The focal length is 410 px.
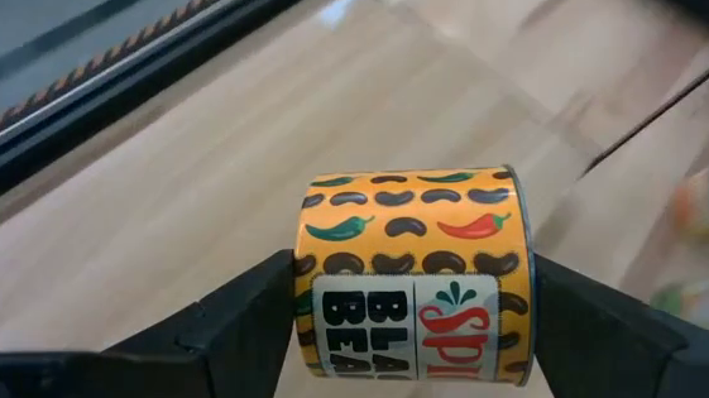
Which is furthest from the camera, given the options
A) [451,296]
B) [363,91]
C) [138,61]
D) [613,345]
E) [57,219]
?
[138,61]

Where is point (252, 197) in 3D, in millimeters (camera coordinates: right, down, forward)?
(-54, -1, 218)

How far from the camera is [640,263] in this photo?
0.262 meters

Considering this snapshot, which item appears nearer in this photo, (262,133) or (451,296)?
(451,296)

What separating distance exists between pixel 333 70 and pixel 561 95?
0.186 meters

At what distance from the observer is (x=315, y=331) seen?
3.82 inches

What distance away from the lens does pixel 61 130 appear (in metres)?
0.252

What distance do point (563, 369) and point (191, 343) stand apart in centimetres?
7.1

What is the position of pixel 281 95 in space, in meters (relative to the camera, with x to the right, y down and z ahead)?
(-0.044, -0.062, 0.245)

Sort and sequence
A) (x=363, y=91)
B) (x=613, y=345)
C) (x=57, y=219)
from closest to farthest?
(x=613, y=345), (x=57, y=219), (x=363, y=91)

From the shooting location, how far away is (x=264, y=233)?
0.211 meters

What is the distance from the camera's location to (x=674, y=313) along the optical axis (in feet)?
0.750

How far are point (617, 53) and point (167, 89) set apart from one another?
1.181ft

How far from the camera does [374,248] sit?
94 millimetres

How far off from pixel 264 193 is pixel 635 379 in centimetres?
18.5

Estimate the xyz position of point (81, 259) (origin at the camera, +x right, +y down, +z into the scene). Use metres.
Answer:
(-0.131, 0.029, 0.201)

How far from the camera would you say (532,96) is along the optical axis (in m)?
0.312

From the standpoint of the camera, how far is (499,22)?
1.119ft

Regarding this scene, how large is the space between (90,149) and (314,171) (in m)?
0.148

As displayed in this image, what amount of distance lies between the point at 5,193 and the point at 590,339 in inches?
11.94

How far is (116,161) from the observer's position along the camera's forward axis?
0.222 metres

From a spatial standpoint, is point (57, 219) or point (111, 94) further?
point (111, 94)
